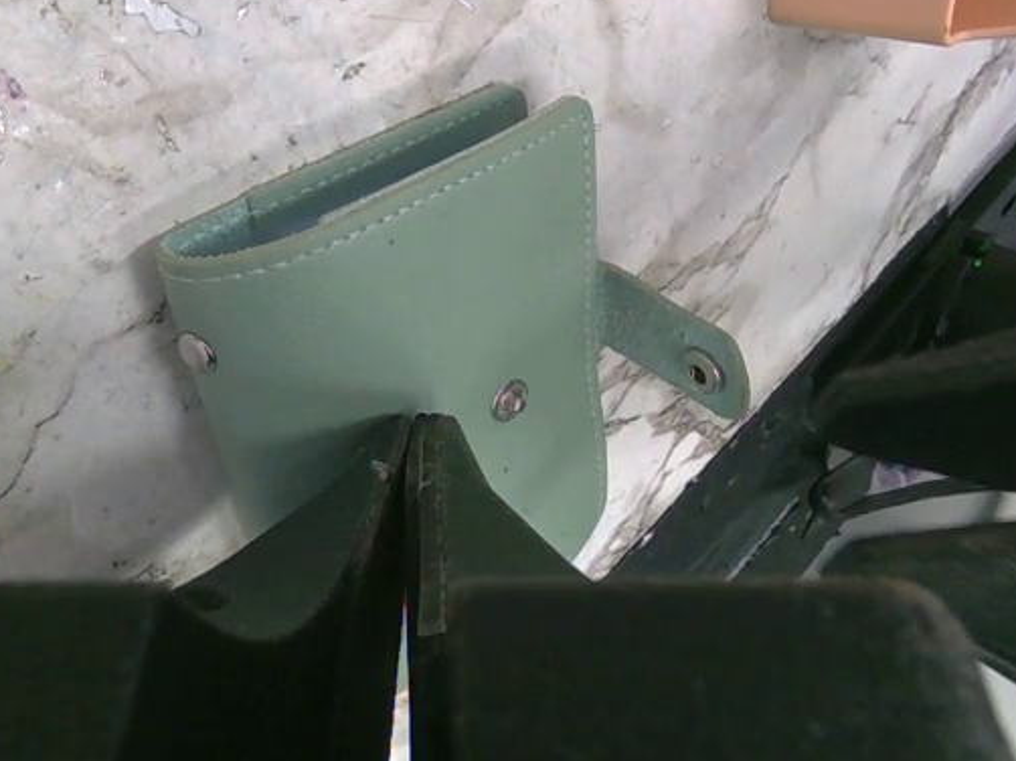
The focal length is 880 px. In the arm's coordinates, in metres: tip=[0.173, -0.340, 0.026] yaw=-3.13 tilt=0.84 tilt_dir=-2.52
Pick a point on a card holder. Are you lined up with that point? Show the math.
Card holder: at (395, 286)
Where the gripper would land if lowered straight down: (349, 393)
Error right in the picture ≈ -0.004 m
Error up in the picture ≈ 0.029 m
Picture right, in the arm's axes = (cos(yaw), sin(yaw)) = (cos(-3.13), sin(-3.13)) = (-1.000, -0.012)
Picture up, in the arm's axes = (-sin(yaw), cos(yaw)) = (0.012, -1.000)
Move = error right × picture right + error up × picture up = -0.004 × (-1.000, -0.012) + 0.029 × (0.012, -1.000) = (0.004, -0.029) m
Target = tip + move = (0.173, -0.340) + (0.004, -0.029) = (0.177, -0.369) m
Length of the move = √(0.004² + (-0.029)²) = 0.029 m
Lined up (within 0.02 m)? 0.029 ≥ 0.02, so no
